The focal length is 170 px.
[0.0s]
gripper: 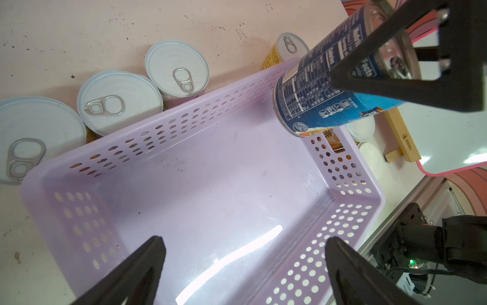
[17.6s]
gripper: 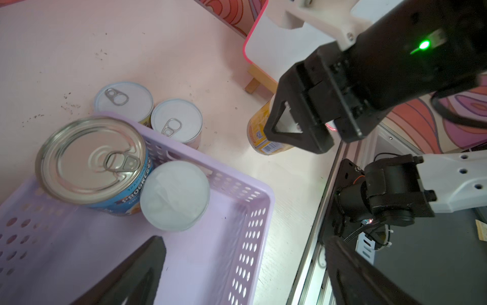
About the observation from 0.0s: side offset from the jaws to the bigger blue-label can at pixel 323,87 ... right: 74 millimeters
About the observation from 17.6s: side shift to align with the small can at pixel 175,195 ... left: 78 millimeters
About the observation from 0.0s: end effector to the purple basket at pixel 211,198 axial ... 128 millimeters
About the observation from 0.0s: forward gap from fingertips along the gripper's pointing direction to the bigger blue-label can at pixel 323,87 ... 103 millimeters
